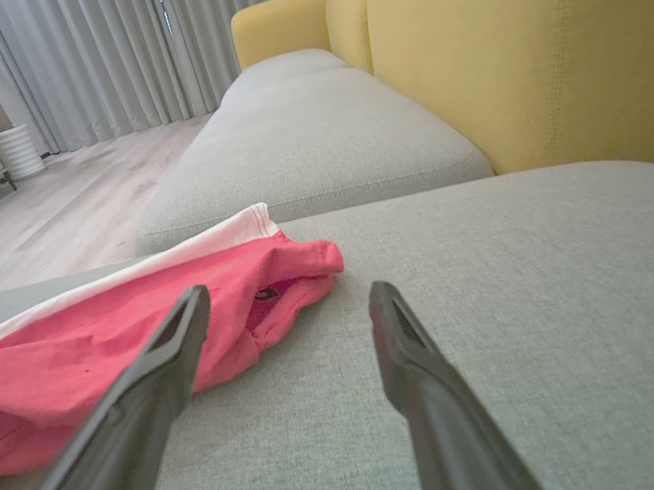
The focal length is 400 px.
pixel (159,7) to pixel (155,162) dist (feet) ... 5.3
pixel (159,7) or pixel (569,423) in front ... pixel (569,423)
additional distance pixel (155,162) beyond pixel (235,248) (feet) ... 6.6
pixel (235,8) distance from lens (feet) ... 10.4
which farther pixel (27,56) vs pixel (120,301) ... pixel (27,56)
